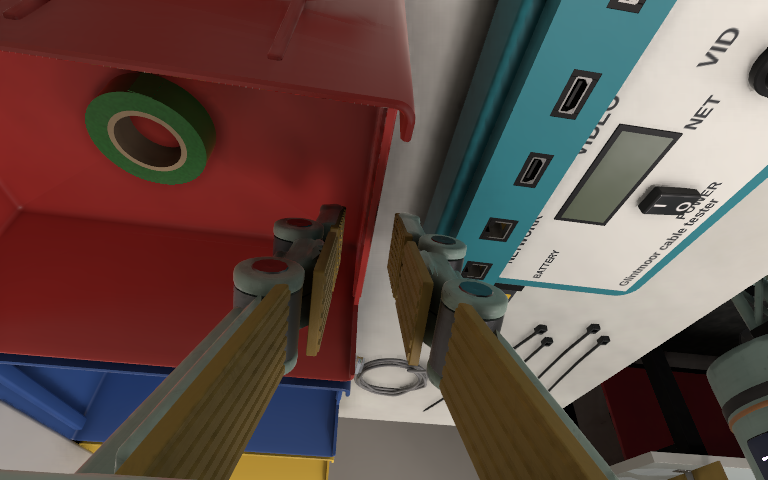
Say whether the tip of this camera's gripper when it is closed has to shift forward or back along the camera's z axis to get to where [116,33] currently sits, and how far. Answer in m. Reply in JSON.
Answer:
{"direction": "back", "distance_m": 0.093}

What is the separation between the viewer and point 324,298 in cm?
13.8

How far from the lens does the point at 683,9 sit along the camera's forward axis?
15.0cm

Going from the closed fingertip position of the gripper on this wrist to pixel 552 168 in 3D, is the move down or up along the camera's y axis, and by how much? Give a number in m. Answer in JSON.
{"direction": "up", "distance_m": 0.040}

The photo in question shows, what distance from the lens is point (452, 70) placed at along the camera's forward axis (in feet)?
0.697

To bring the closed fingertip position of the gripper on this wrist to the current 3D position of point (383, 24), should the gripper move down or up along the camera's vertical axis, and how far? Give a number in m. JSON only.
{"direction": "up", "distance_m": 0.079}

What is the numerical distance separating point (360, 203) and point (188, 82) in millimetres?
125

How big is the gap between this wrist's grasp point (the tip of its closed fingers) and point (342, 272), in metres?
0.109

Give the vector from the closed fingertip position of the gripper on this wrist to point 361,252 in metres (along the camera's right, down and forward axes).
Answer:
(-0.005, 0.002, 0.042)

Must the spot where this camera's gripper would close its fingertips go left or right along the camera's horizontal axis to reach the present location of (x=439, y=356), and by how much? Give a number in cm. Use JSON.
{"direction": "right", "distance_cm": 2.6}

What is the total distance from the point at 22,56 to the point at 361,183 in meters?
0.191

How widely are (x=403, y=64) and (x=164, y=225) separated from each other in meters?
0.256

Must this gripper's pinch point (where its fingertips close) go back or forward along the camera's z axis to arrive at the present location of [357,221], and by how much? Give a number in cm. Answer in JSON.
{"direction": "forward", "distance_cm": 9.8}

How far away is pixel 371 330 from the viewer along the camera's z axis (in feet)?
1.437

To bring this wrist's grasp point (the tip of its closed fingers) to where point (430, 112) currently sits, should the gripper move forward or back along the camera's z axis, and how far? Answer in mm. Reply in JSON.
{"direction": "forward", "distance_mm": 32}

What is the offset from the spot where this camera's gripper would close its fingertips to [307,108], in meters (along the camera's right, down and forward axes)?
(-0.035, -0.080, 0.028)

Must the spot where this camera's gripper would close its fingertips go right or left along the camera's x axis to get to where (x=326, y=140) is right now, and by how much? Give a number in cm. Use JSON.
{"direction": "left", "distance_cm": 2.6}

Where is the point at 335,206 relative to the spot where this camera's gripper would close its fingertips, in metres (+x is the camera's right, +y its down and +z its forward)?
(-0.017, -0.023, 0.007)

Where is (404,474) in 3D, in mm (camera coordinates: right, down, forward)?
(85, 969, 1677)

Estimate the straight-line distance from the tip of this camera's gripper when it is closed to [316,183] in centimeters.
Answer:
9.1
